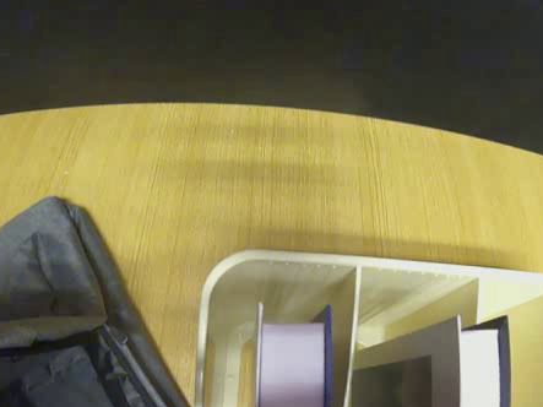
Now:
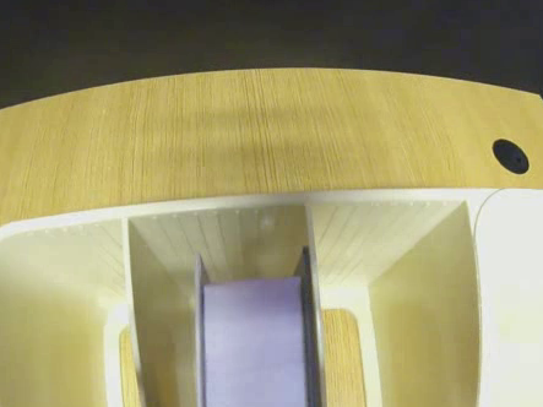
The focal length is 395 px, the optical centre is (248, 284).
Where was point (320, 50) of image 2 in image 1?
[432, 113]
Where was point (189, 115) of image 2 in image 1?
[314, 152]
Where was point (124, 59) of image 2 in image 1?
[261, 86]
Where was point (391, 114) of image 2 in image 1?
[481, 181]
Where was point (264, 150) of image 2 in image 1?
[379, 197]
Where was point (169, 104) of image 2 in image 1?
[296, 138]
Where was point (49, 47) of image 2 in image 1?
[198, 59]
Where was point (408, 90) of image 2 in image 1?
[496, 160]
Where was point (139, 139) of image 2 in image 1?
[268, 165]
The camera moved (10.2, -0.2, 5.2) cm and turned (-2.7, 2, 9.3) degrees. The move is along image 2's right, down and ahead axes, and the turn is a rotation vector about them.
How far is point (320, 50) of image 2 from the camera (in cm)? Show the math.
In image 1: (432, 113)
Lens distortion: too large to triangulate
Depth ≈ 39.8 cm
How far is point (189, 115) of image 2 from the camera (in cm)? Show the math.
In image 1: (314, 152)
Lens distortion: too large to triangulate
Depth ≈ 41.4 cm
